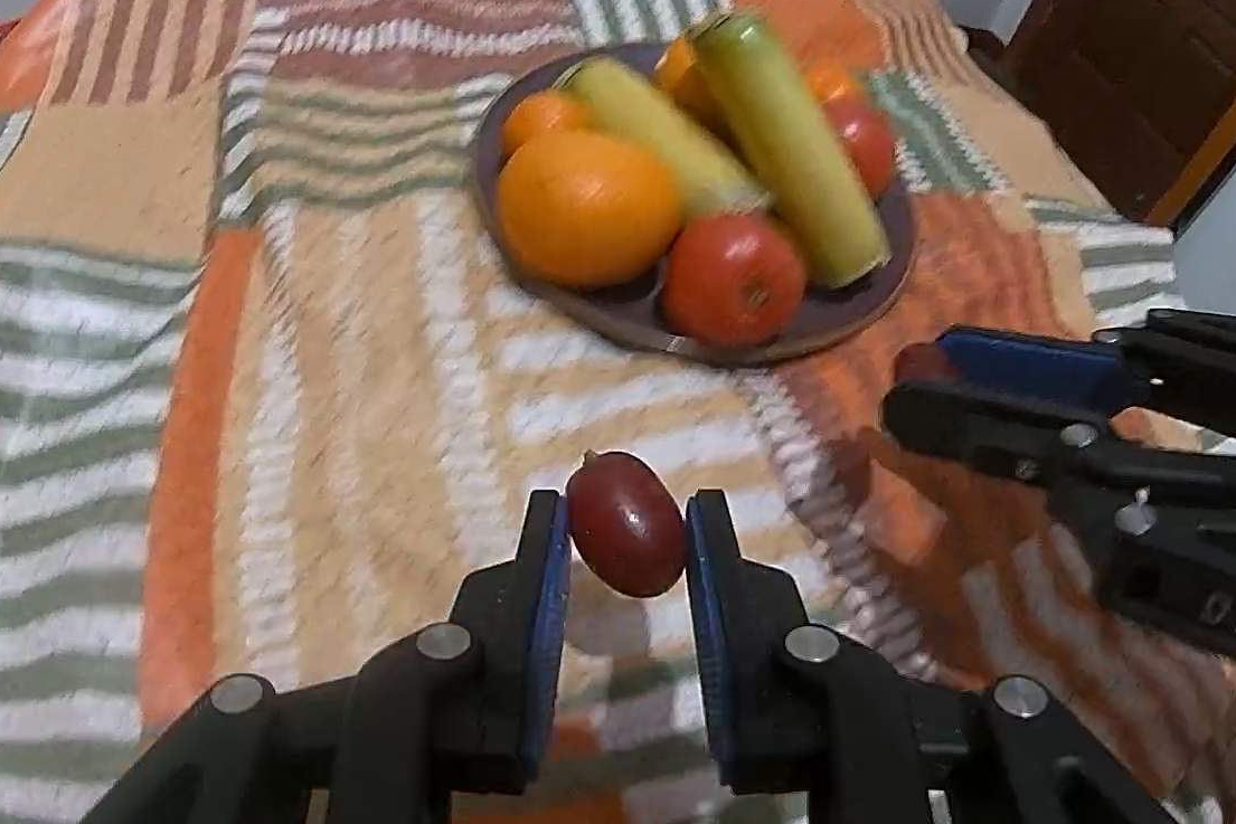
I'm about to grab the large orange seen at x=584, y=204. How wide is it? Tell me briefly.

About 6 cm across.

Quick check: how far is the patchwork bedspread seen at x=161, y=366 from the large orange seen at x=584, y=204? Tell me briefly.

Approximately 15 cm.

